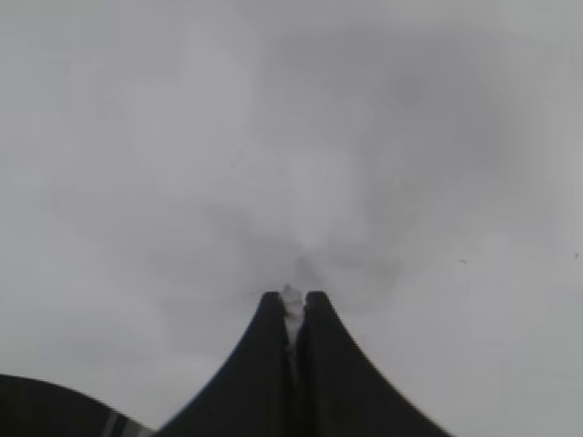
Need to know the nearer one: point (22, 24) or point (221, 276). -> Point (22, 24).
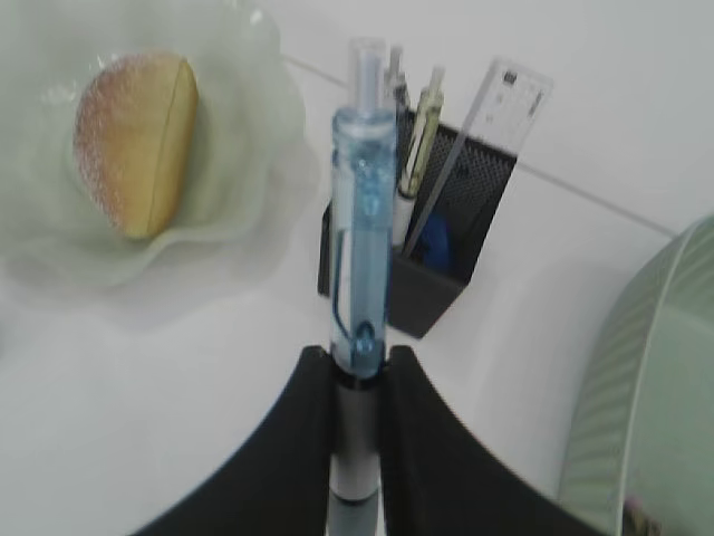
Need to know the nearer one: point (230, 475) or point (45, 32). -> Point (230, 475).
